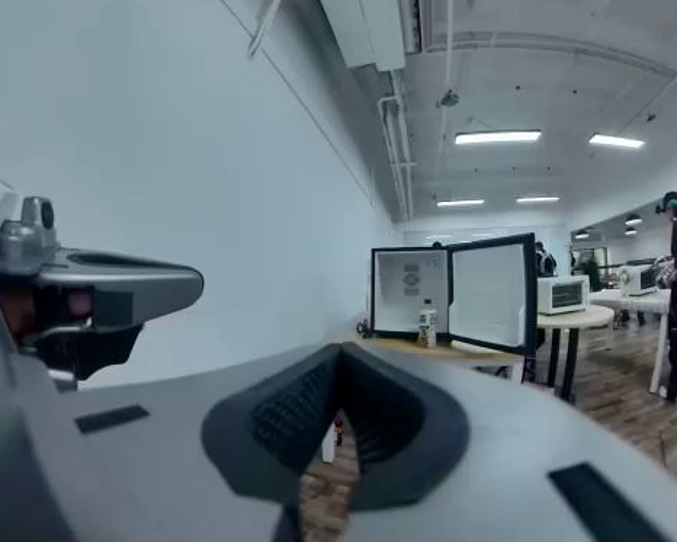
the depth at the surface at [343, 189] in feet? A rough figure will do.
6 feet
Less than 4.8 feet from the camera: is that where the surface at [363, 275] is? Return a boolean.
false
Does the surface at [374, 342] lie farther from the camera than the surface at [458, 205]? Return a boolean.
false
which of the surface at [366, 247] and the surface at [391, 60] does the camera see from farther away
the surface at [366, 247]
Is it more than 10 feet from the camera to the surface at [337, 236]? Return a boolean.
false
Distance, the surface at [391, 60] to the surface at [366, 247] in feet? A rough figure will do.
7 feet
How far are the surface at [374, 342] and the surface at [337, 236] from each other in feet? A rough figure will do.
3 feet
